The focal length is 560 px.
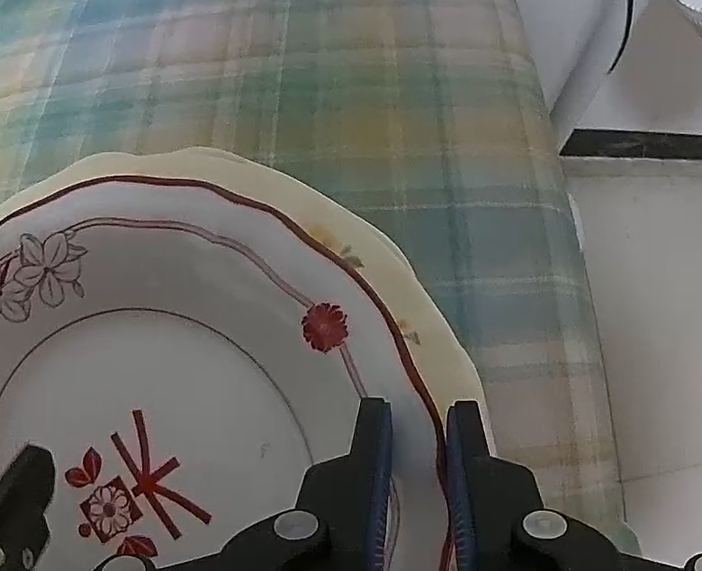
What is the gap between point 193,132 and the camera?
22.0cm

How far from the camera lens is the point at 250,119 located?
0.724 feet

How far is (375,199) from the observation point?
0.204 m

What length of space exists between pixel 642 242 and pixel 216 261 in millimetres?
1027

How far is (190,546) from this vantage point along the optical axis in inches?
5.56

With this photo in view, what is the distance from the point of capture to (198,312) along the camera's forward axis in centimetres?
15.6

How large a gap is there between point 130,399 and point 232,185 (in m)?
0.069

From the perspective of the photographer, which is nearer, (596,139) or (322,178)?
(322,178)

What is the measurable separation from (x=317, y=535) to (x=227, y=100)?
0.194 metres

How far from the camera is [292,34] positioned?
238 millimetres

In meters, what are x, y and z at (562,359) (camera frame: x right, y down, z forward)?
(0.072, 0.026, 0.180)

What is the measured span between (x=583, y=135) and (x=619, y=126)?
75mm

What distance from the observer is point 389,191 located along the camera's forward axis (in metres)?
0.205

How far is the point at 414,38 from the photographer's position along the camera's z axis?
23.3 cm

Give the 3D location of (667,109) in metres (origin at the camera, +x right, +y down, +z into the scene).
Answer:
(0.586, -0.333, 0.881)

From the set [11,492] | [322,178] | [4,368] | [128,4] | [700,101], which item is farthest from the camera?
[700,101]

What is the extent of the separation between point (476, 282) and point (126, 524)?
5.52 inches

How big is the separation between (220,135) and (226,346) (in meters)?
0.102

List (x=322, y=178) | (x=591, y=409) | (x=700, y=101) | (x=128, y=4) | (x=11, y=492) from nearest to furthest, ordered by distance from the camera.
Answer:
1. (x=11, y=492)
2. (x=591, y=409)
3. (x=322, y=178)
4. (x=128, y=4)
5. (x=700, y=101)

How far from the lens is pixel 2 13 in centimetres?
26.6

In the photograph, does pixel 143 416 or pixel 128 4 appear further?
pixel 128 4

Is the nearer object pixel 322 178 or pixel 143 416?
pixel 143 416

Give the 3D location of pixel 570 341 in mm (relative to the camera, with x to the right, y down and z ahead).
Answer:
(76, 20, 182)
